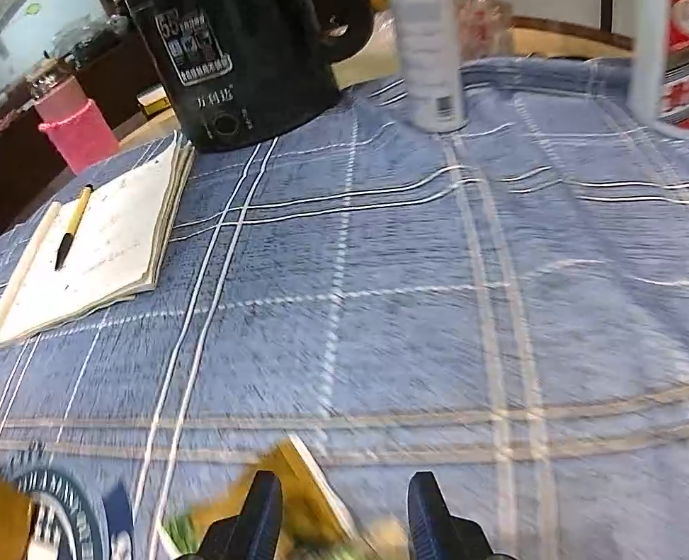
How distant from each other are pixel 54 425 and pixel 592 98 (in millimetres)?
460

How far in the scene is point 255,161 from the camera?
332 mm

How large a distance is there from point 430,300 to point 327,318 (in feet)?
0.158

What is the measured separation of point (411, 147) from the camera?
29.3cm

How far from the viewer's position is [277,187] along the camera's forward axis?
295 millimetres

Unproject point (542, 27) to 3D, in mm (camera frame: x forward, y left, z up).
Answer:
(571, -310, 429)

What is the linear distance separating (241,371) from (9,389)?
0.614ft

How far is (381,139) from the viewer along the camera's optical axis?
31.2 centimetres

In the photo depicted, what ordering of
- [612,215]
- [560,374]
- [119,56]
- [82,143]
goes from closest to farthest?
[560,374], [612,215], [82,143], [119,56]

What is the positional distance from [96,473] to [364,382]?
0.444 feet

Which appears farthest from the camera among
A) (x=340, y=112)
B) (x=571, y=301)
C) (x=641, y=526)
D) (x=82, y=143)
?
(x=82, y=143)

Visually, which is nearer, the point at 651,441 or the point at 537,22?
the point at 651,441

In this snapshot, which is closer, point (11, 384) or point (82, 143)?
point (11, 384)

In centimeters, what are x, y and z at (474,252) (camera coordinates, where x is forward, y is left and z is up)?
(21.2, -6.4, 1.5)

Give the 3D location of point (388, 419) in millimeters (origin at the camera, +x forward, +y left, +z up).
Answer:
(160, -17, -53)

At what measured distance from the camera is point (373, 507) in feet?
0.449

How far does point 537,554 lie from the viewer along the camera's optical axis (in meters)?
0.112

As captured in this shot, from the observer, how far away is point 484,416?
0.152 meters

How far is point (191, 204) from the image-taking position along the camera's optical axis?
0.313 meters

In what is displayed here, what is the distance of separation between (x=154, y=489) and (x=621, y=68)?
455 millimetres

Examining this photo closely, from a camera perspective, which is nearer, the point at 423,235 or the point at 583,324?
the point at 583,324

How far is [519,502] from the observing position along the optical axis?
12.6 centimetres

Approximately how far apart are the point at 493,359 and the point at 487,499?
0.058 m
